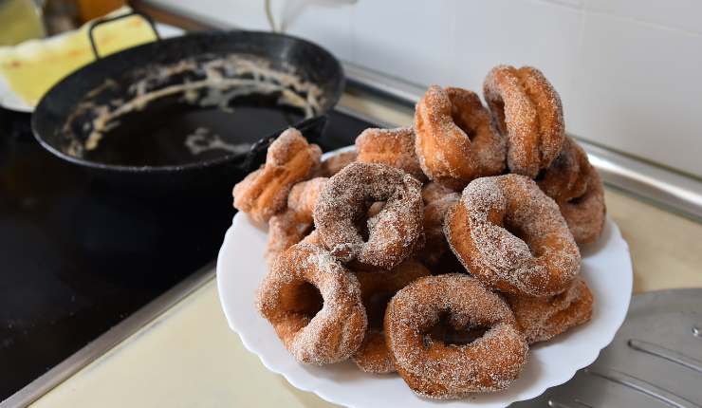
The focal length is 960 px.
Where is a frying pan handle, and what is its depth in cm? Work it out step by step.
Position in the image: (118, 18)
Opposite edges: (88, 35), (151, 18)
Apparent size = √((151 - 88)² + (35 - 18)²) = 65 px
True size ≈ 5.9 cm
Distance from the camera = focal length · true size / apparent size = 960 · 5.9 / 65 = 87.1 cm
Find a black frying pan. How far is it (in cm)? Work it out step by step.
Position in the image: (168, 54)
Opposite edges: (34, 128), (341, 71)
Apparent size = √((341 - 34)² + (128 - 71)²) = 312 px
True size ≈ 27.4 cm
Distance from the camera = focal length · true size / apparent size = 960 · 27.4 / 312 = 84.3 cm
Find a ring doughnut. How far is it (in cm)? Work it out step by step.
Position in the image: (442, 355)
Opposite edges: (385, 311), (524, 364)
Apparent size = √((524 - 385)² + (364 - 311)²) = 149 px
True size ≈ 8.9 cm
Distance from the camera = focal length · true size / apparent size = 960 · 8.9 / 149 = 57.3 cm
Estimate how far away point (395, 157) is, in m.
0.642
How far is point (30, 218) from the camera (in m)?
0.776
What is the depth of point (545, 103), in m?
0.619
